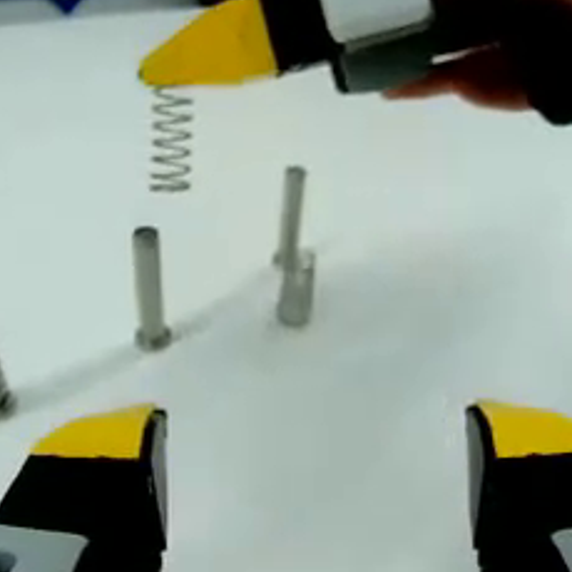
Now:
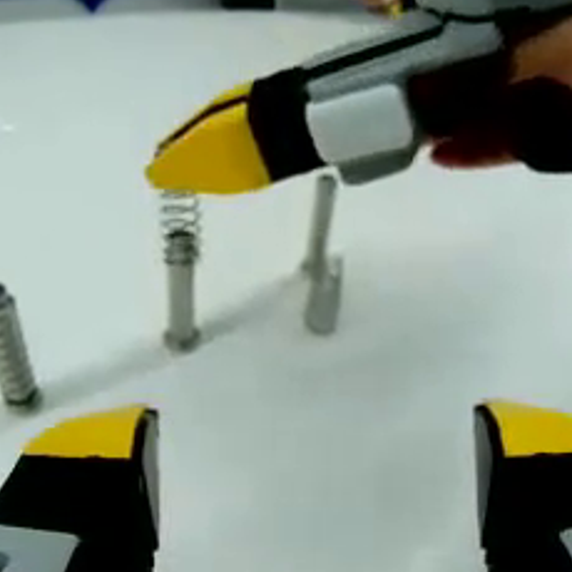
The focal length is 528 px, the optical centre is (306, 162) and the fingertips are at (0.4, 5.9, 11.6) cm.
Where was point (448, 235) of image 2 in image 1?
[426, 220]
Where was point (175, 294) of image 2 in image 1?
[144, 292]
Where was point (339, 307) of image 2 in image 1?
[312, 300]
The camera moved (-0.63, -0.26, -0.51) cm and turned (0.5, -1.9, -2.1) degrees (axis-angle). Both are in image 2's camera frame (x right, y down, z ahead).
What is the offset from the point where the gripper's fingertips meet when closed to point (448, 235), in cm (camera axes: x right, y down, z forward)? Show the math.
In image 1: (426, 220)
Lens distortion: small
Without the rotation = (426, 220) rotated by (-0.5, 1.9, 2.1) degrees = (442, 230)
Disparity in x = 442 - 448 = -6 px, too small to triangulate
Estimated depth ~ 36.1 cm
Right of the camera ~ 10.1 cm
Down from the camera ~ 5.2 cm
Offset = (right, down, depth) - fingertips = (10.1, 5.2, 36.1) - (0.4, 5.9, 11.6) = (9.7, -0.7, 24.5) cm
Is that point where the fingertips would close? no
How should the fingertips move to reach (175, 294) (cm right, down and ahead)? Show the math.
In image 1: (144, 292)
Lens distortion: too large to triangulate
Estimated depth ~ 21.7 cm
Right of the camera ~ -5.6 cm
Down from the camera ~ 5.7 cm
Offset = (right, down, depth) - fingertips = (-5.6, 5.7, 21.7) - (0.4, 5.9, 11.6) = (-6.0, -0.2, 10.1) cm
Is that point where the fingertips would close? no
